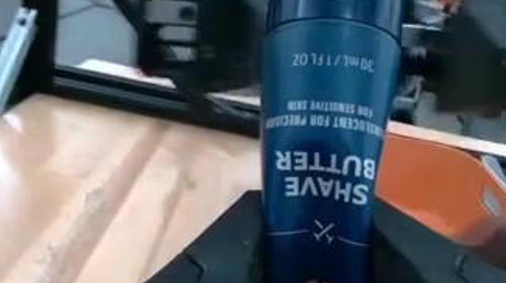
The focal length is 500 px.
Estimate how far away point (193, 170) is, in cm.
54.0
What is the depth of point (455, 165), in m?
0.512
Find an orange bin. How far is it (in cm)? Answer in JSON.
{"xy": [436, 182], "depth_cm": 52.4}
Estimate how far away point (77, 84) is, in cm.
65.9
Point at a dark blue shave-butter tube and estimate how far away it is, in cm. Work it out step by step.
Position in the image: (333, 30)
Edge pixels: (264, 167), (376, 173)
Span in pixels = sqrt((376 - 264)^2 + (173 - 167)^2) = 112 px
Actual span ≈ 2.1 cm
Depth = focal length * actual span / span in pixels = 500 * 2.1 / 112 = 9.4 cm
